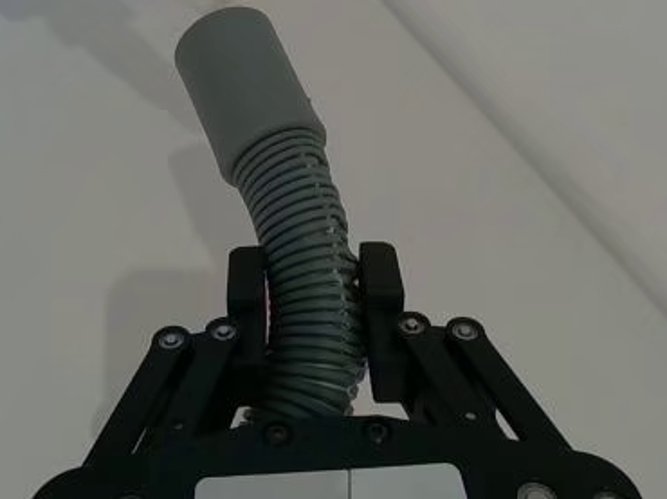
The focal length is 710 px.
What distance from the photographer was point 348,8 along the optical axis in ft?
1.34

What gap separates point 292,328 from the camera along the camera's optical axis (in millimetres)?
155

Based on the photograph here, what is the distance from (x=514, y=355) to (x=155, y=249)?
0.16 metres

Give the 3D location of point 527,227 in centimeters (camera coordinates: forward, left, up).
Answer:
(35.6, -9.5, 1.1)

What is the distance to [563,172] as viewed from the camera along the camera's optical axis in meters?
0.39

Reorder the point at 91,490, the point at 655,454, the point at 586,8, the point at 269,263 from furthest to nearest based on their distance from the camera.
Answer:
the point at 586,8, the point at 655,454, the point at 269,263, the point at 91,490

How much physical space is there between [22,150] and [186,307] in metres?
0.09

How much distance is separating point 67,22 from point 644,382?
1.024 ft

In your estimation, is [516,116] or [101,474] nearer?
[101,474]

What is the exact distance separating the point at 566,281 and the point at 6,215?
25.0 centimetres

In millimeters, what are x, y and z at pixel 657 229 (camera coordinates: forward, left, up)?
(384, -170, 11)

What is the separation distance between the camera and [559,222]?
367mm

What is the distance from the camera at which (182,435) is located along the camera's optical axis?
12.7cm

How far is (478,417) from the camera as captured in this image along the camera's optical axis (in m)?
0.13

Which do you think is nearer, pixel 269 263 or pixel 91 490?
pixel 91 490

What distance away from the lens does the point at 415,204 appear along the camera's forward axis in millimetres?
338

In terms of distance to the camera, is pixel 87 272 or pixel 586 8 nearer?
pixel 87 272

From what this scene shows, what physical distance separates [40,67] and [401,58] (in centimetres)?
19.5

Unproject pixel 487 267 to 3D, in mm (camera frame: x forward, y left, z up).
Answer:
(331, -70, -8)

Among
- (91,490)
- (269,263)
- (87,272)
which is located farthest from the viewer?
(87,272)

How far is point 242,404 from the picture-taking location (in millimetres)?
152

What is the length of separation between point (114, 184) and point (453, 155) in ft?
0.57

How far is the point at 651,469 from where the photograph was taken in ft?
0.99
